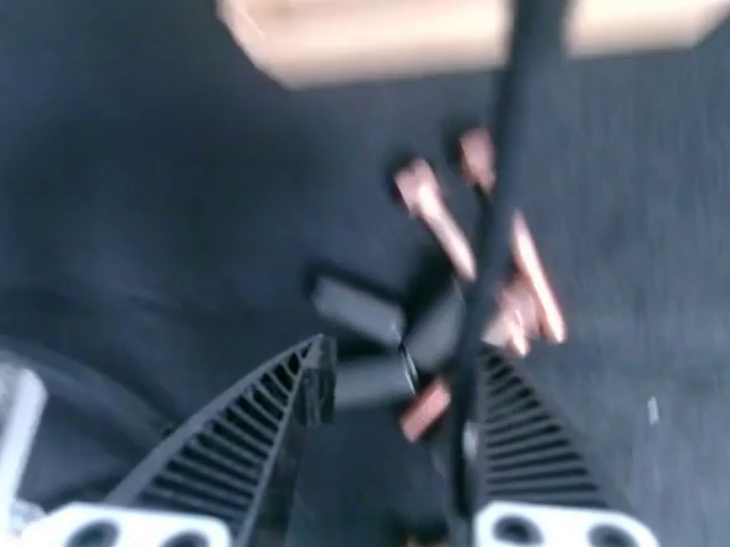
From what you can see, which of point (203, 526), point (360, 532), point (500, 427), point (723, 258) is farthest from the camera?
point (360, 532)

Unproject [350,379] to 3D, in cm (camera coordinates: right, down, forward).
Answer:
(-0.6, 4.3, 22.7)

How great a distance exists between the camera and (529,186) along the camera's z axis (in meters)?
0.22

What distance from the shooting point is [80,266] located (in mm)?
275

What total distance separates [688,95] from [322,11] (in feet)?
0.48

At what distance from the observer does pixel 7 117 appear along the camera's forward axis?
0.930 ft

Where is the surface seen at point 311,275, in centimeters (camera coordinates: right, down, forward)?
(-2.4, 0.1, 24.6)

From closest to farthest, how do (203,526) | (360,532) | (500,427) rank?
(203,526) → (500,427) → (360,532)

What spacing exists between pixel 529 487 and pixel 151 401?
0.744 ft

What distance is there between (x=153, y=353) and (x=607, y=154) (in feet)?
0.72

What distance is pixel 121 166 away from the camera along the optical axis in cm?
26.8

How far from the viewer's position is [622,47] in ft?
0.69

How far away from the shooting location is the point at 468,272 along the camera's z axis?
218mm

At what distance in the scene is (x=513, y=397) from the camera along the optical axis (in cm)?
10.5

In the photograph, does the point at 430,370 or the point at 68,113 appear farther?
the point at 68,113

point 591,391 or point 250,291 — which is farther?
point 250,291

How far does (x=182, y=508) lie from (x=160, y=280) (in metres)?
0.20

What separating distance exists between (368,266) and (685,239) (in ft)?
0.40

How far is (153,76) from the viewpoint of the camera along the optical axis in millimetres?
262

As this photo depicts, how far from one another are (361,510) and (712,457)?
0.14 m

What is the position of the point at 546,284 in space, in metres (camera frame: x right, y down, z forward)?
(0.070, 0.004, 0.213)

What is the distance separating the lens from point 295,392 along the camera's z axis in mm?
109
